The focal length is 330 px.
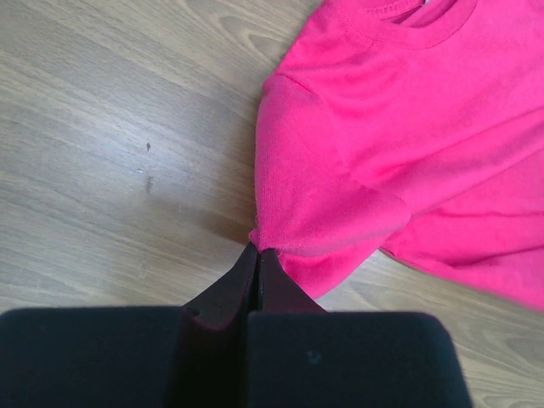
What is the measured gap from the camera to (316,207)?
0.239 m

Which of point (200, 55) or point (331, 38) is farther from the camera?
point (331, 38)

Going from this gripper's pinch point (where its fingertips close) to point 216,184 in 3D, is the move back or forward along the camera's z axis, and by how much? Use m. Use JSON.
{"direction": "forward", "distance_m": 0.097}

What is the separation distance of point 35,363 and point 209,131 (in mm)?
224

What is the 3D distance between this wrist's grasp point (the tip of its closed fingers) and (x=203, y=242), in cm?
10.6

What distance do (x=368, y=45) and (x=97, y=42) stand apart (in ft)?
0.660

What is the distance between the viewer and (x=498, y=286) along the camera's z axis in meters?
0.325

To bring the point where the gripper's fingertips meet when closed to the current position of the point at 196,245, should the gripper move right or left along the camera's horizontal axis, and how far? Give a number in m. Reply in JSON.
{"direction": "left", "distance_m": 0.051}

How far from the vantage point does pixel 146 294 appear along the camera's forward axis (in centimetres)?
23.3

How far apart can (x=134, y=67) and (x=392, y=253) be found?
0.833ft

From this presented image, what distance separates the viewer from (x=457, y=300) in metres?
0.338

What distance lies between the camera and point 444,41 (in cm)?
28.6

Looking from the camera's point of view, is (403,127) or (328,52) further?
(403,127)

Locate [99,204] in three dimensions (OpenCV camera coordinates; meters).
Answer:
(-0.117, -0.003, 0.220)

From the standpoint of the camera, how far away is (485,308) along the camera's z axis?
1.158ft

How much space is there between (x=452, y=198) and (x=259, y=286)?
10.74 inches

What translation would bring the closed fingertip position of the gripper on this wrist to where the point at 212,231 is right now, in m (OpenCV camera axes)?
(-0.040, 0.001, 0.097)

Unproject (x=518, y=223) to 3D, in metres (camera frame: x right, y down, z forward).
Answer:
(0.245, 0.015, 0.331)

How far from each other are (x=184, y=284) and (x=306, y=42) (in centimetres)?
20.5

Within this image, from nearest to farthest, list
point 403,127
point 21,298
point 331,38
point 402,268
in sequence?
point 21,298 → point 331,38 → point 403,127 → point 402,268

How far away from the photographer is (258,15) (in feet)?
0.821

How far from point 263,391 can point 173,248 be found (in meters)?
0.221

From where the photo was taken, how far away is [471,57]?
297mm

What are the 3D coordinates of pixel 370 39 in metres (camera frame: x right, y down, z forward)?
(0.078, -0.138, 0.269)

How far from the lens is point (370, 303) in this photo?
300 millimetres

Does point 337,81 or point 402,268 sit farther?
point 402,268

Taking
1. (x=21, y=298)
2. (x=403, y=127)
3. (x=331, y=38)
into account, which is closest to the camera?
(x=21, y=298)
